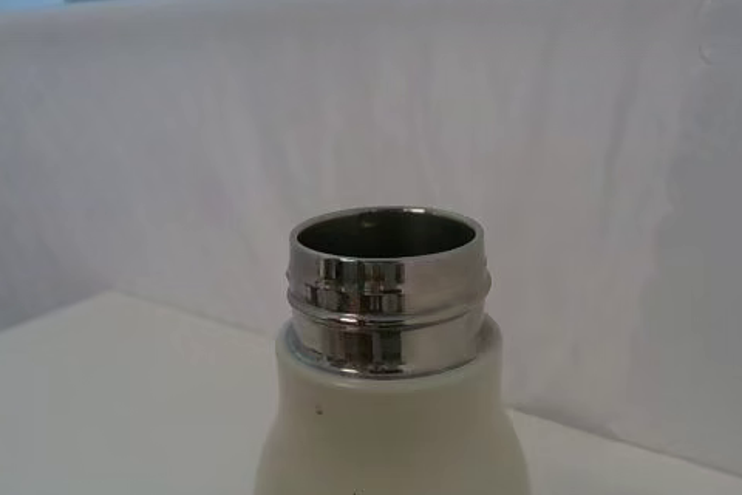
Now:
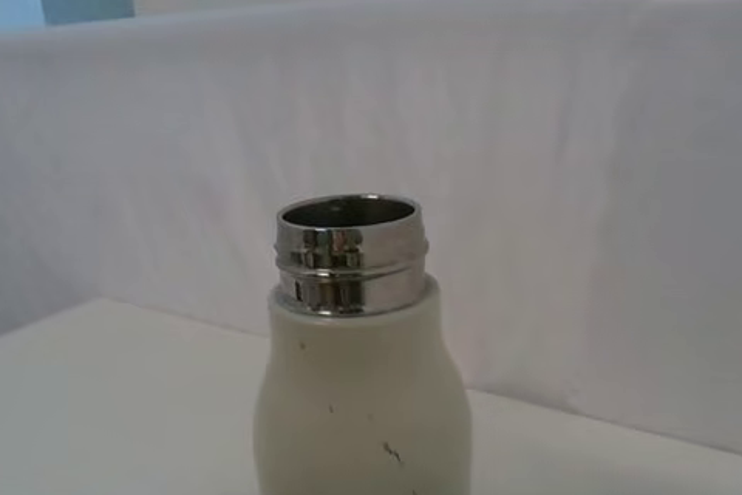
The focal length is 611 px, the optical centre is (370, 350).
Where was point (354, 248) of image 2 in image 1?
[394, 288]
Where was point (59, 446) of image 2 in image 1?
[55, 454]
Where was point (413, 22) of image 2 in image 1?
[452, 3]
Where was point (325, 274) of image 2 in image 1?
[351, 320]
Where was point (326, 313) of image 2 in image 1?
[352, 371]
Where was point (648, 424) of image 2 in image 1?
[696, 455]
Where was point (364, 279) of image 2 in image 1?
[404, 329]
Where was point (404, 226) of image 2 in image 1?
[461, 259]
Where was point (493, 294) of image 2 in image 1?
[529, 306]
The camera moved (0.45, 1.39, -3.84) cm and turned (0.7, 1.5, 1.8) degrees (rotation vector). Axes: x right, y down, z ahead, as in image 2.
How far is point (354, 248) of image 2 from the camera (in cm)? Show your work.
Match in image 1: (394, 288)
Lens distortion: small
Corrected for the turn = (394, 288) rotated by (-0.7, -1.5, -1.8) degrees = (376, 295)
Disparity in y = 295 − 248 = 47 px
Pixels from centre = 295 − 350 = -55 px
Depth = (focal length × move down − pixels from centre × move ahead) / disparity = (611 × 1.39 − (-55) × (-3.84)) / 47 = (849.29 − 211.2) / 47 = 638.09 / 47 = 13.6 cm
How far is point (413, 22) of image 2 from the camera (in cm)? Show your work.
Match in image 1: (452, 3)
Lens distortion: small
Corrected for the turn = (452, 3) rotated by (-0.7, -1.5, -1.8) degrees = (425, 12)
Disparity in x = 425 − 413 = 12 px
Pixels from centre = 425 − 370 = 55 px
Depth = (focal length × move right − pixels from centre × move ahead) / disparity = (611 × 0.45 − 55 × (-3.84)) / 12 = (274.95 − (-211.2)) / 12 = 486.15 / 12 = 40.5 cm
